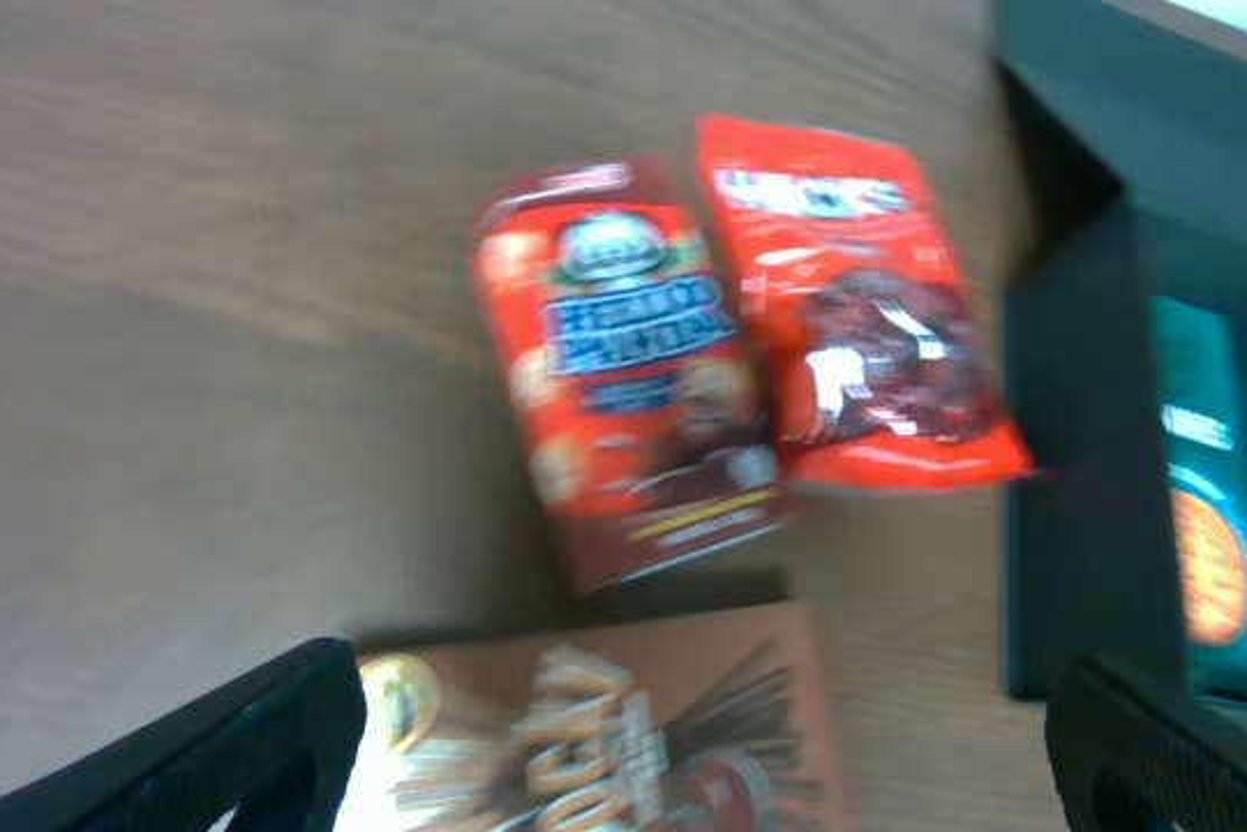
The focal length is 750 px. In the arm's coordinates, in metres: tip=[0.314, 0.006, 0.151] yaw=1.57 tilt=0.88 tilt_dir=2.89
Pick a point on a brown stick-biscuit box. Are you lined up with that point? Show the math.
Brown stick-biscuit box: at (592, 729)
Where the gripper would land if it went straight down: (560, 702)
Offset right in the picture: about 0.009 m
Offset up in the picture: about -0.007 m
Picture right, in the arm's axes = (cos(yaw), sin(yaw)) = (cos(1.57), sin(1.57)) = (0.001, 1.000)
Picture up, in the arm's axes = (-sin(yaw), cos(yaw)) = (-1.000, 0.001)
Move = offset right * picture right + offset up * picture up = 0.009 * (0.001, 1.000) + (-0.007) * (-1.000, 0.001) = (0.007, 0.009) m
Goal = tip + move = (0.314, 0.006) + (0.007, 0.009) = (0.321, 0.015) m
Distance to move = sqrt(0.007^2 + 0.009^2) = 0.011 m
Lined up (within 0.02 m)? 0.011 < 0.02, so yes
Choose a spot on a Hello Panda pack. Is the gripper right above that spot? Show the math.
Hello Panda pack: at (638, 403)
Where the gripper would land if it went straight down: (560, 702)
Offset right in the picture: about 0.015 m
Offset up in the picture: about 0.089 m
Picture right, in the arm's axes = (cos(yaw), sin(yaw)) = (cos(1.57), sin(1.57)) = (0.001, 1.000)
Picture up, in the arm's axes = (-sin(yaw), cos(yaw)) = (-1.000, 0.001)
Move = offset right * picture right + offset up * picture up = 0.015 * (0.001, 1.000) + 0.089 * (-1.000, 0.001) = (-0.089, 0.015) m
Goal = tip + move = (0.314, 0.006) + (-0.089, 0.015) = (0.225, 0.021) m
Distance to move = sqrt((-0.089)^2 + 0.015^2) = 0.090 m
Lined up (within 0.02 m)? 0.090 >= 0.02, so no
